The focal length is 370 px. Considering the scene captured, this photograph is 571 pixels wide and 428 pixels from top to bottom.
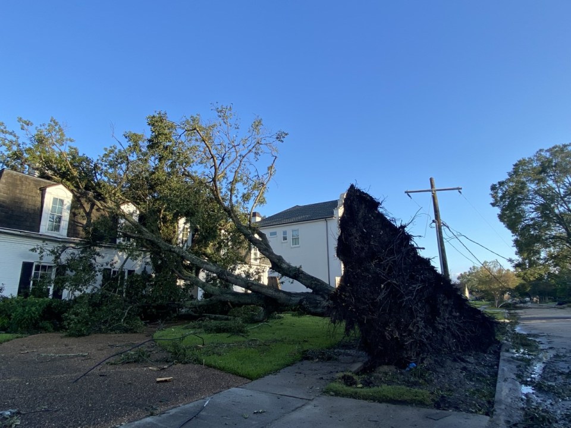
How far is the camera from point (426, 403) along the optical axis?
16.6 feet

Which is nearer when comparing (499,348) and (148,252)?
(499,348)

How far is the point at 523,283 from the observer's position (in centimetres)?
5438

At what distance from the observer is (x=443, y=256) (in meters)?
15.9

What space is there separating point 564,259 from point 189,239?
2781cm

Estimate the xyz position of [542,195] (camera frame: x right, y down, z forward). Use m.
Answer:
(19.31, -1.41, 27.95)

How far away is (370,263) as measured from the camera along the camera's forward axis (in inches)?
281

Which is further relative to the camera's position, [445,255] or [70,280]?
[445,255]

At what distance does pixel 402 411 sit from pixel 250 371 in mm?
2939

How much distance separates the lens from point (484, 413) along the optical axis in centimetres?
477

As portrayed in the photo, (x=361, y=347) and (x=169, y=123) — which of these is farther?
(x=169, y=123)

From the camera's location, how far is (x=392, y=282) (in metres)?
6.99

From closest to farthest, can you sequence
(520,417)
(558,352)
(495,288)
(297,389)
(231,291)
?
(520,417), (297,389), (558,352), (231,291), (495,288)

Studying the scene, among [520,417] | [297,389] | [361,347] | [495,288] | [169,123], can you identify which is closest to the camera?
[520,417]

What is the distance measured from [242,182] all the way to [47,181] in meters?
9.04

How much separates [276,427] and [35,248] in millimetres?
13182

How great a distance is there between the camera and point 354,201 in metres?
7.88

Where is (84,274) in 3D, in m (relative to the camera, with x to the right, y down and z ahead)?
(-7.04, 2.14, 13.06)

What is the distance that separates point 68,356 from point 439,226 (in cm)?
1440

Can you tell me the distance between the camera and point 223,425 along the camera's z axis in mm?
4379

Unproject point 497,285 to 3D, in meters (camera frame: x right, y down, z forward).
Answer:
(19.55, 6.61, 34.34)

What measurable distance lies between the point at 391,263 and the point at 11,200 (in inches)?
605

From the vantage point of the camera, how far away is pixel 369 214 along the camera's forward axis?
308 inches
